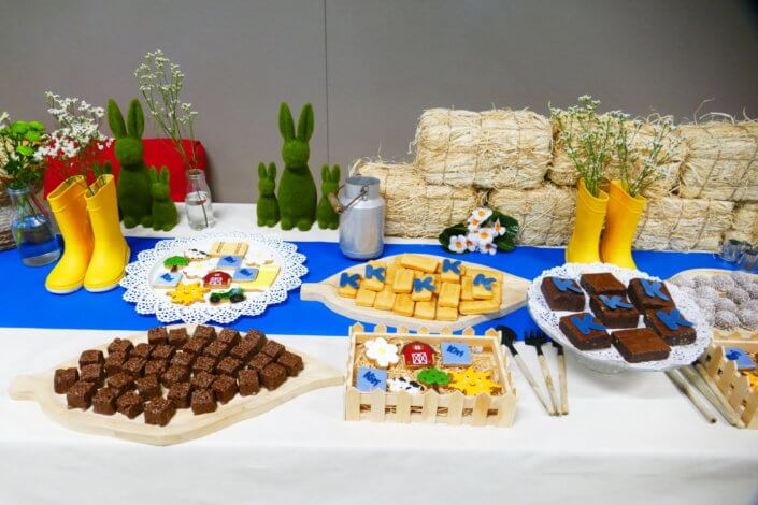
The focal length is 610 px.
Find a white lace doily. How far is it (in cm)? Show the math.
Position in the image: (206, 309)
Endpoints: (123, 286), (305, 269)
Apparent size = √((305 − 123)² + (286 − 269)²) = 183 px
Actual size ≈ 36.0 cm
Distance from the camera = focal length × actual size ÷ apparent size = 610 × 36.0 ÷ 183 = 120.0 cm
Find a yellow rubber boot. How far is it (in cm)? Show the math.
Position in the image: (71, 234)
Endpoints: (67, 293), (74, 176)
Apparent size = √((74 − 67)² + (293 − 176)²) = 117 px
Actual size ≈ 22.7 cm
Distance from the camera = focal length × actual size ÷ apparent size = 610 × 22.7 ÷ 117 = 118.4 cm
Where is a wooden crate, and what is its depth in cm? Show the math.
Position in the image: (431, 399)
Endpoints: (345, 384), (515, 390)
Apparent size = √((515 − 345)² + (390 − 384)²) = 170 px
Actual size ≈ 25.2 cm
Distance from the camera = focal length × actual size ÷ apparent size = 610 × 25.2 ÷ 170 = 90.4 cm
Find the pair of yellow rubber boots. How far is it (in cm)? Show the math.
Position in the image: (87, 236)
Endpoints: (82, 176), (88, 290)
Apparent size = √((88 − 82)² + (290 − 176)²) = 114 px
Actual size ≈ 22.2 cm
Distance from the camera = focal length × actual size ÷ apparent size = 610 × 22.2 ÷ 114 = 118.8 cm
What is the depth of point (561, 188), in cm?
137.4
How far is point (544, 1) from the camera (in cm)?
198.8
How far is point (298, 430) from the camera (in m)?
0.91
